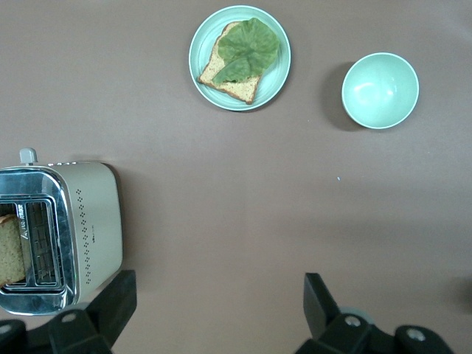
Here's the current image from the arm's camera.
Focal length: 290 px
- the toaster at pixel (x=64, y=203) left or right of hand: Left
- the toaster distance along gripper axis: 28 cm
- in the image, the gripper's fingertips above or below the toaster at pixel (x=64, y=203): Below
